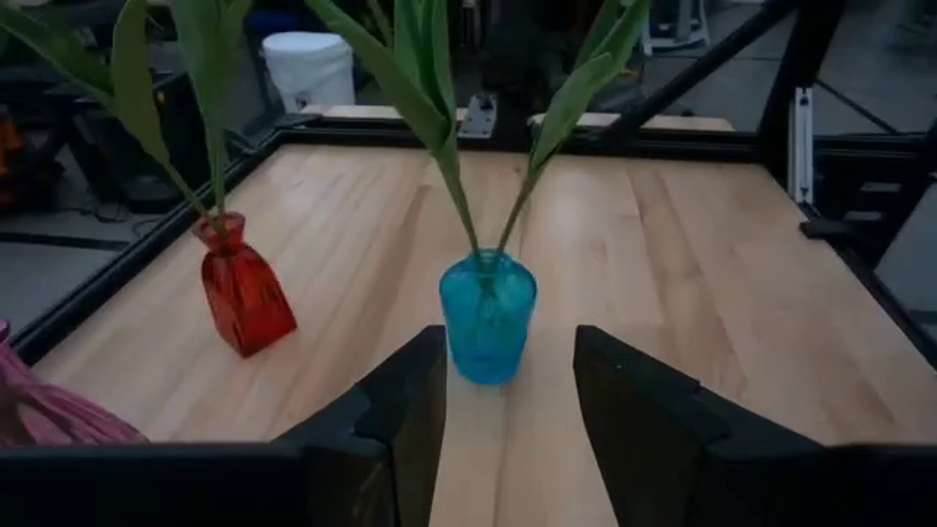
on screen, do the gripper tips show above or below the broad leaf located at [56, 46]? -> Below
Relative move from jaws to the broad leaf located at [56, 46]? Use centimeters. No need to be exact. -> Left 19 cm, then up 8 cm, then forward 13 cm
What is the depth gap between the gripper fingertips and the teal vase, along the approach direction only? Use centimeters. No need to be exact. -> 21 cm
